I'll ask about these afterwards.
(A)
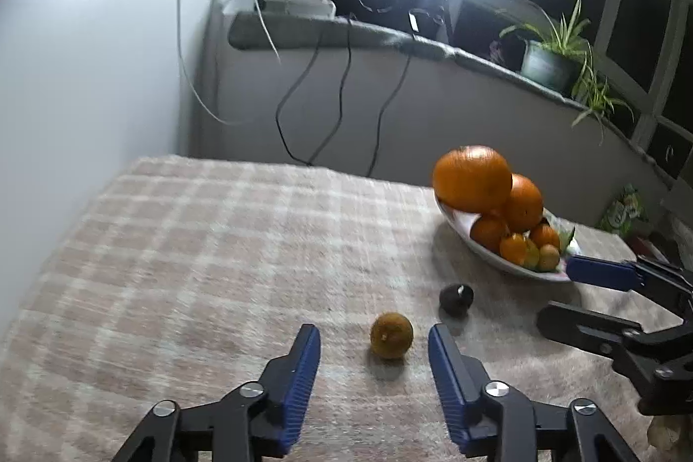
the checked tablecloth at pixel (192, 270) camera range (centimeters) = 18.7
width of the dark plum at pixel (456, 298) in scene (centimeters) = 2.5
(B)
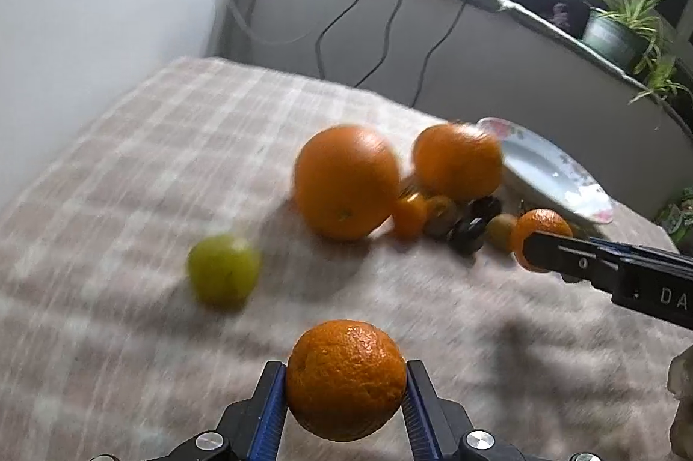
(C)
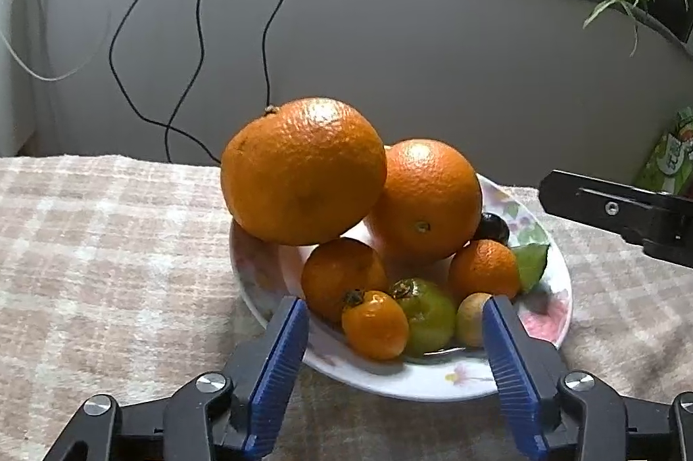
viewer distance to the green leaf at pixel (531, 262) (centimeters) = 19.5
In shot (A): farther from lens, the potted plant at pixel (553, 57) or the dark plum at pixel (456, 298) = potted plant
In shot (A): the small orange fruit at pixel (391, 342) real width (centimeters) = 2.5
